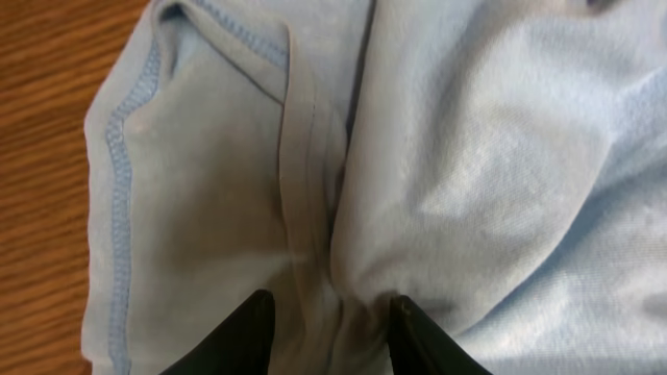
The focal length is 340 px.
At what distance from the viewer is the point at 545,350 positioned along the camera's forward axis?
11.1 centimetres

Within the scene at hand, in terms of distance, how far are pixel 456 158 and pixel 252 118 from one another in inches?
2.75

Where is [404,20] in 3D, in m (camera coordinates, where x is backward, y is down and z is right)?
(-0.106, -0.053, 0.022)

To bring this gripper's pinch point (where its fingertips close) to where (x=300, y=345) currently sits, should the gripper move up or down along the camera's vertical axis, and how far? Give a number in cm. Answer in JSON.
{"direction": "down", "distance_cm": 1.9}

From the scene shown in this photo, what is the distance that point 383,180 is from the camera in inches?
4.15

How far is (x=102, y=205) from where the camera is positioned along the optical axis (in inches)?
4.69

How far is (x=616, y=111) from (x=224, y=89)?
0.13m

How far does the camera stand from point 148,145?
0.384 ft

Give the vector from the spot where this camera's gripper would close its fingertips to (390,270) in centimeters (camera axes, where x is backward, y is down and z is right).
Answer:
(-1.1, -0.8, 1.8)

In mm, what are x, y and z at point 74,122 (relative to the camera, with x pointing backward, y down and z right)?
(-119, -24, -93)

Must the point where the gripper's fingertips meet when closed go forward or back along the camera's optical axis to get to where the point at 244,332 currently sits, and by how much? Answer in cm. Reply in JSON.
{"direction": "back", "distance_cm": 2.7}

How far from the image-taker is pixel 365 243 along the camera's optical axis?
10.5 centimetres

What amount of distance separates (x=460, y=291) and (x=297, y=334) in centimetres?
5.5

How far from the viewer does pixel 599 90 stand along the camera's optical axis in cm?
10.7

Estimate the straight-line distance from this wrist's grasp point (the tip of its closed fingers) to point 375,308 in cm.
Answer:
1.9

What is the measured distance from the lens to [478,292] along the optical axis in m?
0.11

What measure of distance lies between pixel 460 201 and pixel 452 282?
0.03 m

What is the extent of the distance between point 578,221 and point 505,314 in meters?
0.04

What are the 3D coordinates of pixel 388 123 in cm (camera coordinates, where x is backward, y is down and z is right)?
(-10.7, -2.1, 1.7)

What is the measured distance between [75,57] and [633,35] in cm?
18.3

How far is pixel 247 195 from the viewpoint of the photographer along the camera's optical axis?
120 millimetres

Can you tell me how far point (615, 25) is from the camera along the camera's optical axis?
0.10 m
